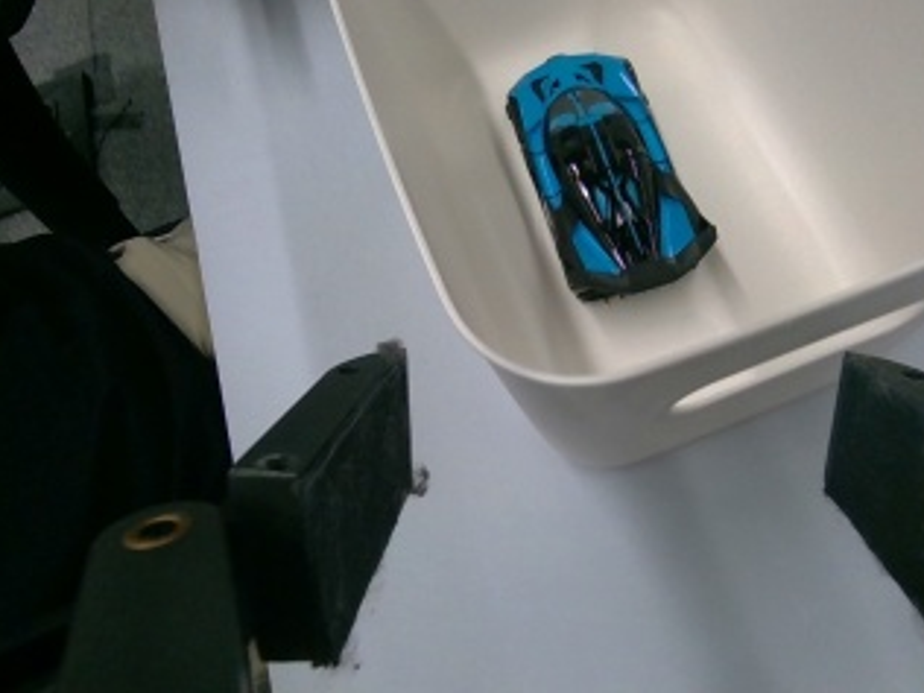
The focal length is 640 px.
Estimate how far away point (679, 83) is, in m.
0.354
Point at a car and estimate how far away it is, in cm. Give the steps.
Position in the image: (609, 173)
Opposite edges: (539, 195), (666, 150)
Size in the image = √((666 - 539)² + (195 - 150)²) = 135 px
Actual size ≈ 6.3 cm
Distance from the camera = focal length × actual size / size in the image = 640 × 6.3 / 135 = 29.9 cm
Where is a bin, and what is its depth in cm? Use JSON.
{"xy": [492, 223], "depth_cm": 33.3}
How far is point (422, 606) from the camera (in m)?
0.268
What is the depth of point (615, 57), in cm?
33.0
